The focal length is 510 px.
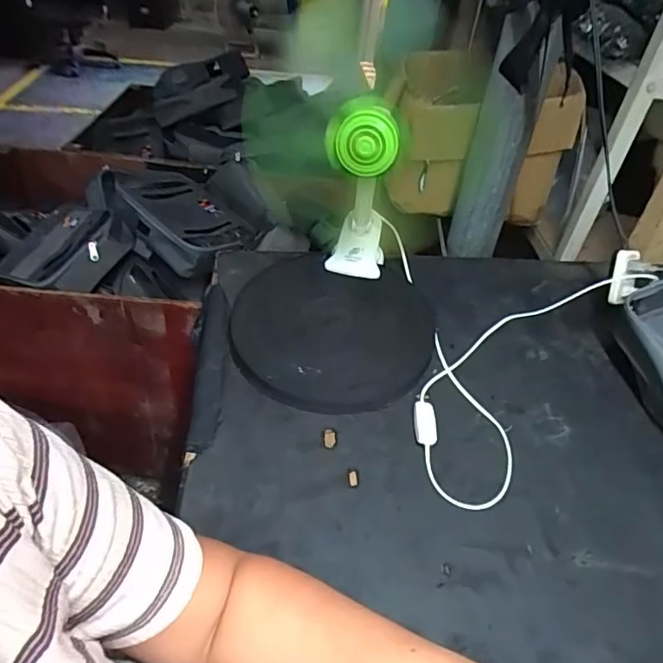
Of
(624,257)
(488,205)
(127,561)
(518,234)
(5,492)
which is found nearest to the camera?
(5,492)

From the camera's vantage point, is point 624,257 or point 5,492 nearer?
point 5,492

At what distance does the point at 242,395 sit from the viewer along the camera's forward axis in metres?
0.629

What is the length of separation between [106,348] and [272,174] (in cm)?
70.6

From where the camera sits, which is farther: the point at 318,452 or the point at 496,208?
the point at 496,208

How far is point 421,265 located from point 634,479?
427mm

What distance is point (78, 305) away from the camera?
0.992 meters

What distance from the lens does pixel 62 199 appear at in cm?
143.5

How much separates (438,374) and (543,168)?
2.755 ft

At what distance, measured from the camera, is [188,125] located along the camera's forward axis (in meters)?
1.607

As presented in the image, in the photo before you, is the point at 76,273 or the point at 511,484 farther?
the point at 76,273

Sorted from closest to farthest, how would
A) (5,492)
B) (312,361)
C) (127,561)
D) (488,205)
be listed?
(5,492), (127,561), (312,361), (488,205)

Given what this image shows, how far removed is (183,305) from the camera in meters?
0.978

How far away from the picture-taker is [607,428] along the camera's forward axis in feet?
2.156

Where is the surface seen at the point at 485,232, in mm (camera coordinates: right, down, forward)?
(350, -226, 1167)

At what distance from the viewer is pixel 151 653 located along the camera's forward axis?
306 mm

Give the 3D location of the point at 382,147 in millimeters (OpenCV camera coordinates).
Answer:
(61, -217, 605)

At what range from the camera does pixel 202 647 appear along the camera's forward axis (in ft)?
1.036

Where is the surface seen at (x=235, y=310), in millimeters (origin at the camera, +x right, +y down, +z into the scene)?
(-131, -29, 701)

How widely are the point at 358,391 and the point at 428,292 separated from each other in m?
0.239

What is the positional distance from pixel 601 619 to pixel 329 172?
1.198 metres

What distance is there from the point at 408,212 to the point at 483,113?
33.9 cm

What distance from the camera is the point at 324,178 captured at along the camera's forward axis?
1.415m
